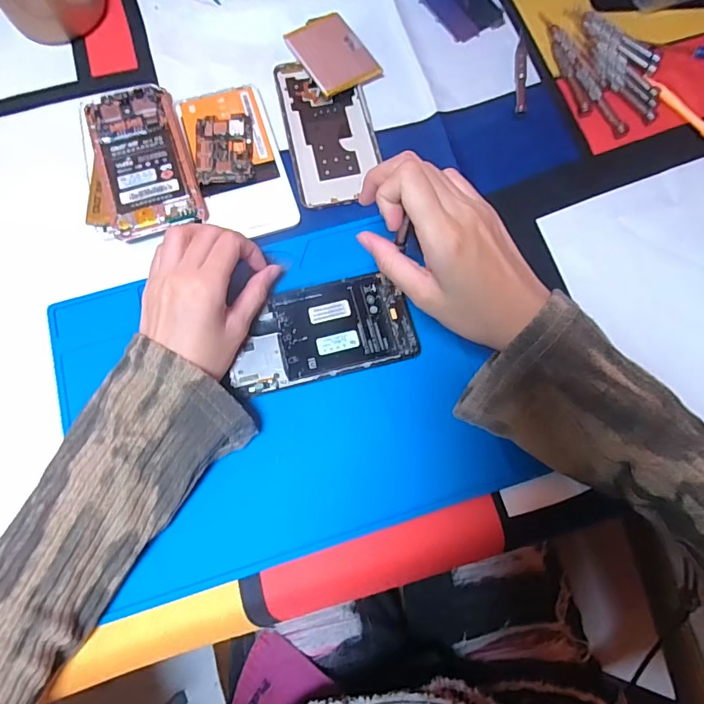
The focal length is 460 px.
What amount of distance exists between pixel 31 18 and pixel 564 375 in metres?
0.537

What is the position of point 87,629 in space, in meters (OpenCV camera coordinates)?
(-0.160, 0.168, 0.281)

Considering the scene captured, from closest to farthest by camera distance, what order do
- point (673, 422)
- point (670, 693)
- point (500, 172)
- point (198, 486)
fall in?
point (673, 422)
point (198, 486)
point (500, 172)
point (670, 693)

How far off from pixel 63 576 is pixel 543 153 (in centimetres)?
47.1

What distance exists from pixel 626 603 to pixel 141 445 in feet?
3.710

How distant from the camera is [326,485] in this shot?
32.0 centimetres

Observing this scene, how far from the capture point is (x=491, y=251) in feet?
0.854

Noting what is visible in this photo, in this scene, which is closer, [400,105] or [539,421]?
[539,421]

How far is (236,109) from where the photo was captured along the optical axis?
40.7 cm

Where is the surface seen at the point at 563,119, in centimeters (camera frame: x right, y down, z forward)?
(18.9, -20.8, 41.5)

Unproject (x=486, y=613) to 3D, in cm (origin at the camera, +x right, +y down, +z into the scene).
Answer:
(14.0, 27.3, 48.5)

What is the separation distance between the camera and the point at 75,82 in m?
0.425

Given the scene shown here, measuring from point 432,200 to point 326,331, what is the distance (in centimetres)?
13.6

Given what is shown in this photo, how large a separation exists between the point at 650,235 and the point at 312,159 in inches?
11.27

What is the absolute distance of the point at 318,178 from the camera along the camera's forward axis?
0.394 meters

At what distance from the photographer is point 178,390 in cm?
29.9

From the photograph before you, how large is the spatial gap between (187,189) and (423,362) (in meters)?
0.232

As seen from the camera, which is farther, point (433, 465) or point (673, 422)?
point (433, 465)

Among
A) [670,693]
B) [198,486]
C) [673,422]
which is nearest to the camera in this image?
[673,422]

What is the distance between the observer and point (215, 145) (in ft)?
1.289

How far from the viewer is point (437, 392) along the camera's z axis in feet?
1.104

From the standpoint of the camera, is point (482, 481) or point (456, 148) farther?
point (456, 148)

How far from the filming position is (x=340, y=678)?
0.457 meters
